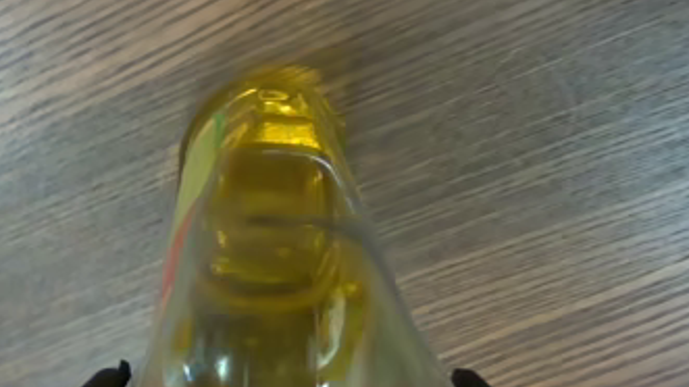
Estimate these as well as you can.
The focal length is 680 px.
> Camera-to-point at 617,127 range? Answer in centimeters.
19.8 cm
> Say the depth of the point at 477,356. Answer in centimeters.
22.4 cm
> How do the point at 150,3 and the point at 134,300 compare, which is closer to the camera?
the point at 150,3
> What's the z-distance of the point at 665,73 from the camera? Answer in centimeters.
19.3 cm
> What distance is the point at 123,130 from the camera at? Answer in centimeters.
18.3 cm
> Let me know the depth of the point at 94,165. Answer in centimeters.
18.6 cm
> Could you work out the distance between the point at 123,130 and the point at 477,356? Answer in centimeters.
13.2 cm
